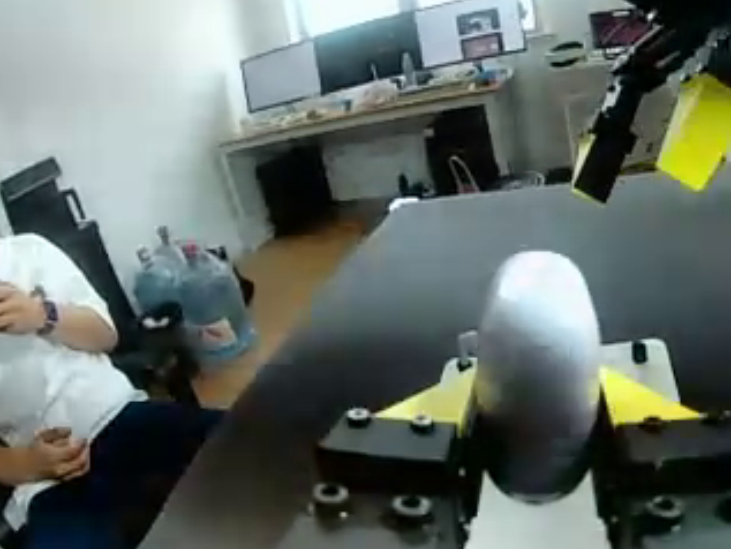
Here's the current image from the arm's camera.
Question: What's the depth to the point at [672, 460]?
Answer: Roughly 7 cm.

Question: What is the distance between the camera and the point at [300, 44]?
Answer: Roughly 262 cm.

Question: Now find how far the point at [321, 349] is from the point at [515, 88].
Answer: Roughly 241 cm.

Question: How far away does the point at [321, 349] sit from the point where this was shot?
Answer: Roughly 45 cm.

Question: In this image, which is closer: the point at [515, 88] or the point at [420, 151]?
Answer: The point at [515, 88].

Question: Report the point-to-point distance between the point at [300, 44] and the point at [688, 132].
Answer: Roughly 283 cm.

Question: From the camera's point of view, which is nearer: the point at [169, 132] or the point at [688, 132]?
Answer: The point at [688, 132].

